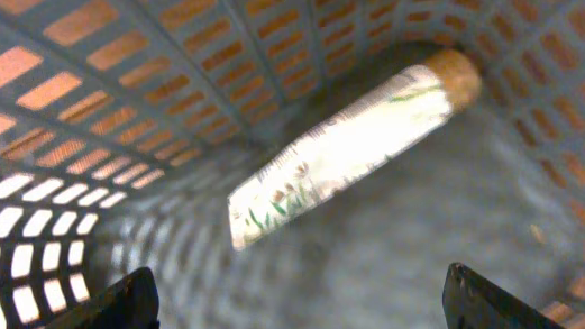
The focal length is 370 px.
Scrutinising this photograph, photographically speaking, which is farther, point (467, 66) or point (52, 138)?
point (467, 66)

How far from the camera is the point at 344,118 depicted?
0.888 feet

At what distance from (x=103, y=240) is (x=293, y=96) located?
206mm

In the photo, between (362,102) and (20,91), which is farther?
(362,102)

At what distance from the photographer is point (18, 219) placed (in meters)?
0.25

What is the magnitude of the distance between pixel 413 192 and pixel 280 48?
161 millimetres

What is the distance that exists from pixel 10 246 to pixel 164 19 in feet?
0.66

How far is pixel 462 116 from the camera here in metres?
0.30

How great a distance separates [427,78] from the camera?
0.887ft

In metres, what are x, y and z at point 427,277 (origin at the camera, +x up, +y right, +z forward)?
(-0.090, 0.107, 0.287)

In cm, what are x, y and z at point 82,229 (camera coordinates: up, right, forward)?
(-5.3, -17.2, 30.4)

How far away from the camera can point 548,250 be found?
0.902 feet

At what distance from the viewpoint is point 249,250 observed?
12.11 inches

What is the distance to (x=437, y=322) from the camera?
281 millimetres

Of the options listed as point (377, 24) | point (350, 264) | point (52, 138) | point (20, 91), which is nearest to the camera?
point (20, 91)

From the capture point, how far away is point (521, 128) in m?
0.27

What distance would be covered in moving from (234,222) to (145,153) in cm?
8.1

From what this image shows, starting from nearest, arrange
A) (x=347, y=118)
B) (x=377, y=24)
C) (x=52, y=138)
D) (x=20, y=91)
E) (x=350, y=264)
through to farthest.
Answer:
(x=20, y=91)
(x=52, y=138)
(x=377, y=24)
(x=347, y=118)
(x=350, y=264)

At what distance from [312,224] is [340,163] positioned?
2.45 inches

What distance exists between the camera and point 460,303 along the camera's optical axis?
0.282 ft

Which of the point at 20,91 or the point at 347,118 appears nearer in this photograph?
the point at 20,91

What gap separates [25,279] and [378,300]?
25.9cm

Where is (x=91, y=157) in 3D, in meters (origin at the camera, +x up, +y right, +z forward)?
(0.004, -0.123, 0.227)
